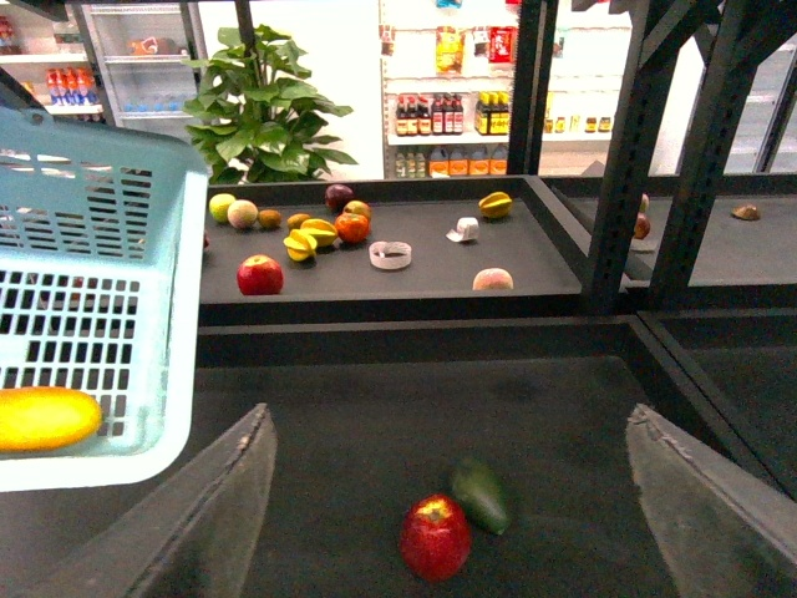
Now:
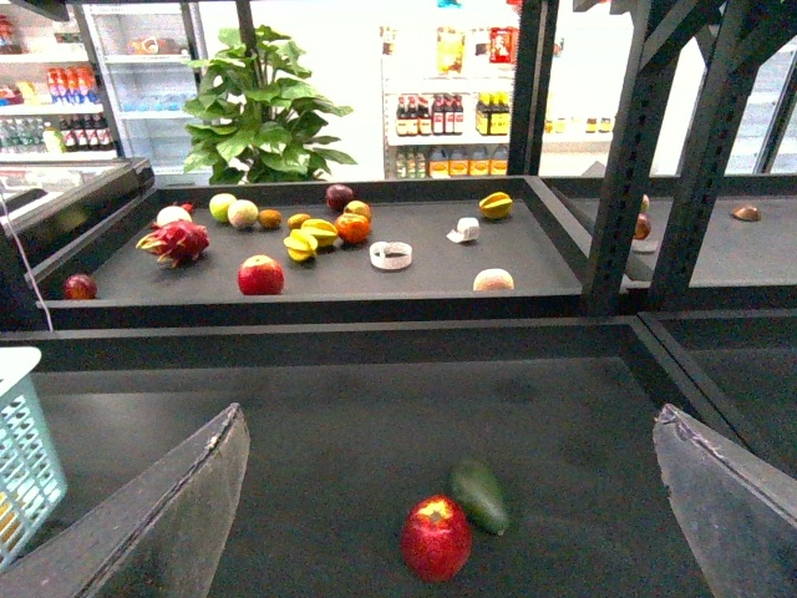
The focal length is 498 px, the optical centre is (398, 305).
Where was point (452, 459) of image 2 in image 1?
[452, 458]
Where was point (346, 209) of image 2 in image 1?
[346, 209]
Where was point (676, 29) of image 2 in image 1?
[675, 28]
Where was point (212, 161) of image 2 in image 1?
[211, 161]
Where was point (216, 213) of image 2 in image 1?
[215, 213]
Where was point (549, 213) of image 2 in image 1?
[549, 213]
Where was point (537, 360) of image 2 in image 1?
[536, 360]
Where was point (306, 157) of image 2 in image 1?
[306, 157]
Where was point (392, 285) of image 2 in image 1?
[392, 285]
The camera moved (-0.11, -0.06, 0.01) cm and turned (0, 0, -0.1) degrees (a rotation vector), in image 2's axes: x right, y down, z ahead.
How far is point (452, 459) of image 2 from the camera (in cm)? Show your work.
Same point in image 1: (452, 458)
Lens distortion: small
Without the rotation = (452, 458) rotated by (0, 0, 0.1) degrees = (452, 458)
Parallax in y = 458 − 459 = -1 px, too small to triangulate
Depth by eye ≈ 66.1 cm
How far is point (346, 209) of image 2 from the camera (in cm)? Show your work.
Same point in image 1: (346, 209)
Lens distortion: small
Without the rotation = (346, 209) rotated by (0, 0, 0.1) degrees = (346, 209)
Parallax in x = 346 − 346 = 0 px, too small to triangulate
Depth by eye ≈ 131.9 cm
